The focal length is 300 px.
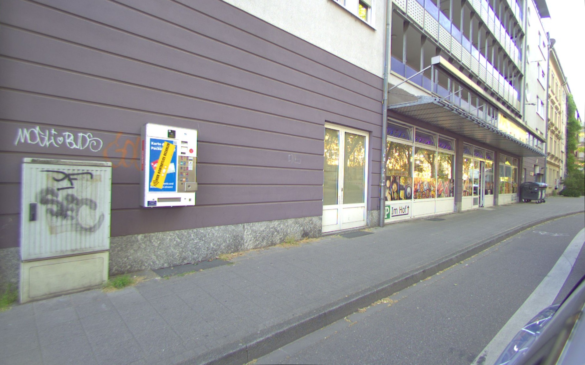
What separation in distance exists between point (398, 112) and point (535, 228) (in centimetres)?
624

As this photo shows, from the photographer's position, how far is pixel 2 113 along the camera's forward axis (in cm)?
306

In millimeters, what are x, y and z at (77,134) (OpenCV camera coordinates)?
(-2441, -495, 3502)

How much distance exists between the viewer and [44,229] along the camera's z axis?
3056 millimetres

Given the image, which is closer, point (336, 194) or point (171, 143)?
point (171, 143)

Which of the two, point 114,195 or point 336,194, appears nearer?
point 114,195

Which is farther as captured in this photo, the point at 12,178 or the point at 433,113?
the point at 433,113

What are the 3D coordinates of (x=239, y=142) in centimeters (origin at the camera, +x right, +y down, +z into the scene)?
(-82, -58, 505)

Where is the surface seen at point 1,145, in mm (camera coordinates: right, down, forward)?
(-2913, -325, 3072)

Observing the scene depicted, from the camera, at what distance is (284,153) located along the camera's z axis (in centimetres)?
572

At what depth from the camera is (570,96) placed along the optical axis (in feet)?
141

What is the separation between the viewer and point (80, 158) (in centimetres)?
351

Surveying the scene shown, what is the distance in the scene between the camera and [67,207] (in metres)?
3.17

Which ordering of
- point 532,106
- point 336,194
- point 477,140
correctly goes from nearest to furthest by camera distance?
point 336,194 < point 477,140 < point 532,106

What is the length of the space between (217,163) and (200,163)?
277mm

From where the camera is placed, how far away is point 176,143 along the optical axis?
4.04 meters

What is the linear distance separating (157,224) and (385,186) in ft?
19.5

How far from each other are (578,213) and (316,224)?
16.1m

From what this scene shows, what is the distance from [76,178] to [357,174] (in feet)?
19.8

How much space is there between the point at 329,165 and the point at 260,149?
2.14 meters

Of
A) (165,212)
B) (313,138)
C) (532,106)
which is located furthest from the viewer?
(532,106)

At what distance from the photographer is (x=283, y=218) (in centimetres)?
579

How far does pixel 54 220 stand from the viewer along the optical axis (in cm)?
310
